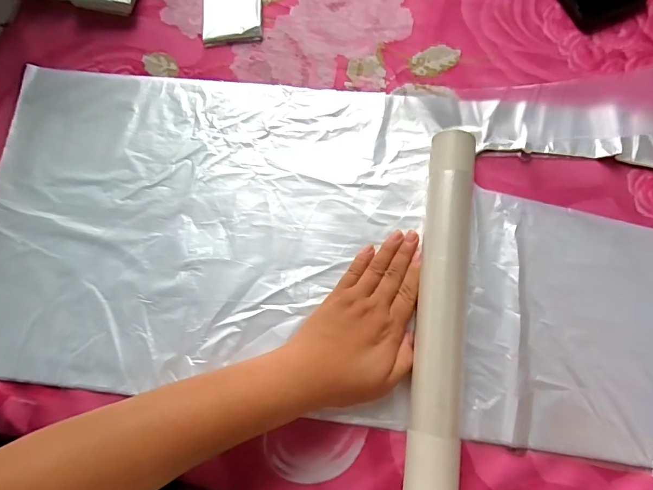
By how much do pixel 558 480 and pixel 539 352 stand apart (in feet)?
0.310

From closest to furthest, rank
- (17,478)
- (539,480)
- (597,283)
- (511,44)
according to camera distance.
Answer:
1. (17,478)
2. (539,480)
3. (597,283)
4. (511,44)

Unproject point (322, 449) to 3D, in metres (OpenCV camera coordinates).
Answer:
(-0.003, 0.165, 0.324)

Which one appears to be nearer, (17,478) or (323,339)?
(17,478)

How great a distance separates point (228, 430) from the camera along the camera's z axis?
27.6 cm

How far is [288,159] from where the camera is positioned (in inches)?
15.52

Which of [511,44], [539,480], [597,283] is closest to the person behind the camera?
[539,480]

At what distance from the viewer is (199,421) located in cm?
27.2

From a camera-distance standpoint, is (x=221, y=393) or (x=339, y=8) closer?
(x=221, y=393)

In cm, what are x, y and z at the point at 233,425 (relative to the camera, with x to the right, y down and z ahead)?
(-6.3, 12.4, 27.6)

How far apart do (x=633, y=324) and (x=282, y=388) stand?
29.0 cm

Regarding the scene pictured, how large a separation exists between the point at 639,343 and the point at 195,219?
0.395 metres

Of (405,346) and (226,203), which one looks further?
(226,203)

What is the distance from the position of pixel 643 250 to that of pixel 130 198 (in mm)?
463

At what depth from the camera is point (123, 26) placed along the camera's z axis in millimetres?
446

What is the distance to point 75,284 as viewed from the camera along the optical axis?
1.229ft

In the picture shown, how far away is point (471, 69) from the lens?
406mm

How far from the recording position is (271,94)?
0.411 meters

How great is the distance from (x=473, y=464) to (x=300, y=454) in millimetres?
137

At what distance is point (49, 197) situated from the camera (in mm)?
394

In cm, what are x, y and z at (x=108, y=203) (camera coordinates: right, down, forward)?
(-20.6, -3.9, 39.0)

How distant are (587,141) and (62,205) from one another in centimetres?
49.4

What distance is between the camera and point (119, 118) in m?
0.411
